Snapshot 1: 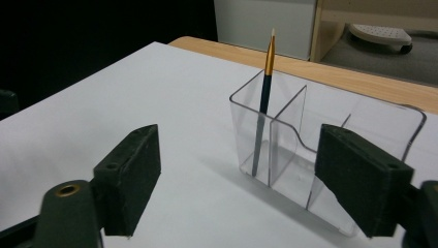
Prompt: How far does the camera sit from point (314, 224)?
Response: 202 millimeters

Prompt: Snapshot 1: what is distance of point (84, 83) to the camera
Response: 469 millimeters

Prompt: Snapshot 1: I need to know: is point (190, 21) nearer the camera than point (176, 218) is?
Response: No

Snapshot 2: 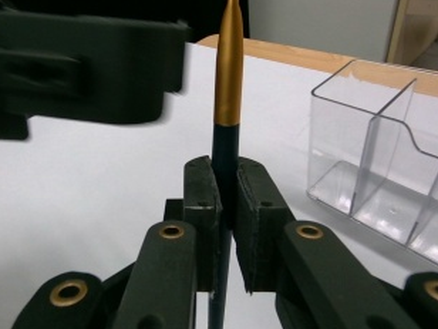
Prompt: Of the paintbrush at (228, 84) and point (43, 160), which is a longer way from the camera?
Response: Point (43, 160)

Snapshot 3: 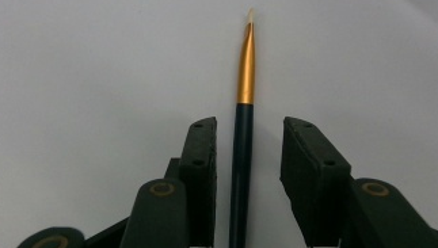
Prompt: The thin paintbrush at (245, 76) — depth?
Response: 127 millimeters

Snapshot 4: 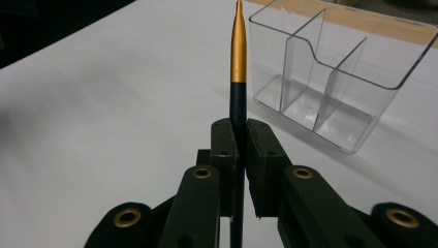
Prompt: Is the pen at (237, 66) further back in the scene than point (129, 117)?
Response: No

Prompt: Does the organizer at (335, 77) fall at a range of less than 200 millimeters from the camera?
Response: Yes

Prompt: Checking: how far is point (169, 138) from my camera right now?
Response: 255 millimeters

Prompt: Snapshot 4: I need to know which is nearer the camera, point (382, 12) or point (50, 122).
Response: Point (50, 122)

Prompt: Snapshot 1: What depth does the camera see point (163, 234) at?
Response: 214 millimeters

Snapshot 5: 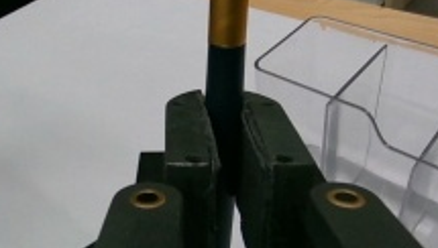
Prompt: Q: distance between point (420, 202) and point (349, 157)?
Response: 34 millimeters

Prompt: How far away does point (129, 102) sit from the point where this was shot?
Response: 373 millimeters

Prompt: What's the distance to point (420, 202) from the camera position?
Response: 200 millimeters

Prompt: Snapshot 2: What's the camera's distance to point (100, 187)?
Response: 322 millimeters

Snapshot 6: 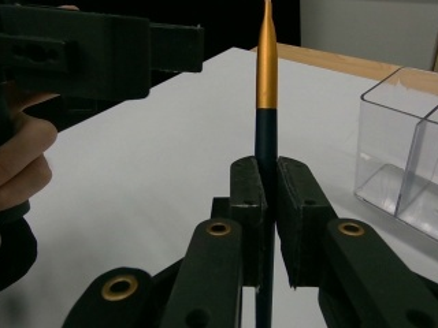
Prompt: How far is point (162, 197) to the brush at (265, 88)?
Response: 255 millimeters

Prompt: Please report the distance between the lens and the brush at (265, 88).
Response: 85 millimeters

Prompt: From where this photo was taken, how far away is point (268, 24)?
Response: 84 millimeters

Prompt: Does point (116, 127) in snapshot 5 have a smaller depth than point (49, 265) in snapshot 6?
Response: No

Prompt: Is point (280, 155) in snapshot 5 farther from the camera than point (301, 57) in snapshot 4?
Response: No

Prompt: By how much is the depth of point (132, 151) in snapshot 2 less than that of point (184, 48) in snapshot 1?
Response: 214 millimeters

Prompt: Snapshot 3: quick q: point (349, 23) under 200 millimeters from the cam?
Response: Yes

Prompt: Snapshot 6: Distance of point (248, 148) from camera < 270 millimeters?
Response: No

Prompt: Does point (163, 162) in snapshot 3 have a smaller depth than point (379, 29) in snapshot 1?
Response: Yes

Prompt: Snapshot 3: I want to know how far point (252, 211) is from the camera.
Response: 125 millimeters

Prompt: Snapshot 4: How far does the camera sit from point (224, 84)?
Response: 298 millimeters

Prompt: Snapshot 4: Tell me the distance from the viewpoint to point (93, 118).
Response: 294 millimeters

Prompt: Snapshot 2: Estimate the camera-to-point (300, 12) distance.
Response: 1459 millimeters

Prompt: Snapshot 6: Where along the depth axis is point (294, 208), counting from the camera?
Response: 71 millimeters

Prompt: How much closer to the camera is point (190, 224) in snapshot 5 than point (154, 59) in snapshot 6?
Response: 89 millimeters

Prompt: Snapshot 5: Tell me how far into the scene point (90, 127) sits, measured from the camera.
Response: 354 millimeters

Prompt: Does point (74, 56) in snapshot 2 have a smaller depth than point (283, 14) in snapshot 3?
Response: Yes

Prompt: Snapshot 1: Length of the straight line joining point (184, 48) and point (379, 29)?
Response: 1575 millimeters

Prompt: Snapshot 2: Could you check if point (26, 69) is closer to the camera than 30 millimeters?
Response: No

